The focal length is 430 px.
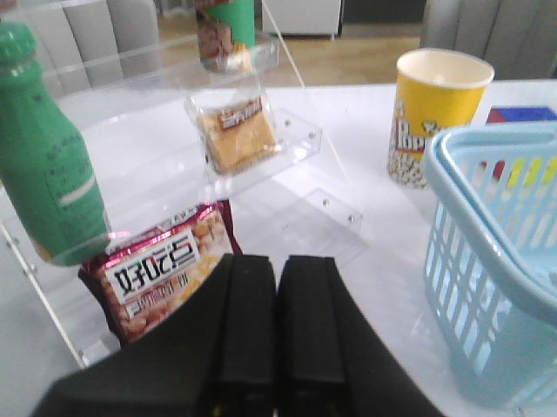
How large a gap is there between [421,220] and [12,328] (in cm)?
49.8

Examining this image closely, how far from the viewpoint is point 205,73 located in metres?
0.458

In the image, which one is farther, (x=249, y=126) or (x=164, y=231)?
(x=249, y=126)

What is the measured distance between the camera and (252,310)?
0.091 meters

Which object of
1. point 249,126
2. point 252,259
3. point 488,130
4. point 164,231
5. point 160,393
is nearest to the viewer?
point 160,393

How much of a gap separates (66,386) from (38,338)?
447mm

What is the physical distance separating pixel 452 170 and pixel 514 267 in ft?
0.339

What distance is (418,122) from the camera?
22.03 inches

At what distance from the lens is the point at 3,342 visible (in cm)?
43.3

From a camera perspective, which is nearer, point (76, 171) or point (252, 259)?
point (252, 259)

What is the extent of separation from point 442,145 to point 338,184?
0.874ft

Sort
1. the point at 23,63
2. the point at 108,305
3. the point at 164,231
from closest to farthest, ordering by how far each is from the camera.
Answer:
the point at 23,63 → the point at 108,305 → the point at 164,231

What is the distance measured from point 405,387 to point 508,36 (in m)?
1.700

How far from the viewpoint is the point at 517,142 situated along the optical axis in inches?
16.46

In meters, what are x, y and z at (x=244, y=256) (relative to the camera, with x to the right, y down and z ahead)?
(-0.009, 0.018, 0.114)

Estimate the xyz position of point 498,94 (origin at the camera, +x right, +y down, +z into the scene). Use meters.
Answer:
(0.446, -0.194, 0.876)

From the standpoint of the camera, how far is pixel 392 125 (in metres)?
0.611

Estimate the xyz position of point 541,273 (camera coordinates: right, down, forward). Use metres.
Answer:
(0.304, 0.097, 0.498)

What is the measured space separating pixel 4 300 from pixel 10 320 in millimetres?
31

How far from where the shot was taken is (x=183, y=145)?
0.717 meters

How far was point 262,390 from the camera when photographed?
72 mm

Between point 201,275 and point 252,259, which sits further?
point 201,275

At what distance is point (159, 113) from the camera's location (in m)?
0.805
